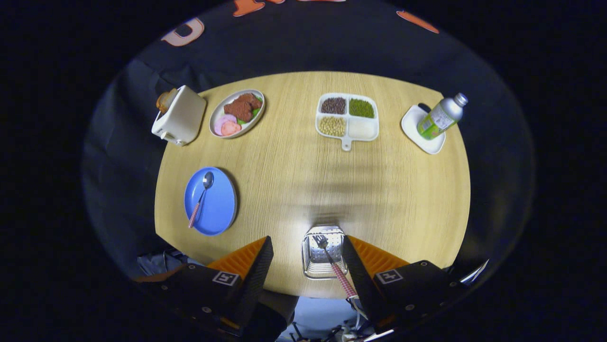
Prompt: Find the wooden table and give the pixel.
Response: (294, 181)

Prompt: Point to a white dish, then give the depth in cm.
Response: (417, 130), 31 centimetres

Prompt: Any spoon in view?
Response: Yes

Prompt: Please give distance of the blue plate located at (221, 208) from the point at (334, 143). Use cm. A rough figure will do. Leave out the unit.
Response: 34

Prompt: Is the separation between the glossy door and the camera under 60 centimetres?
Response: No glossy door visible

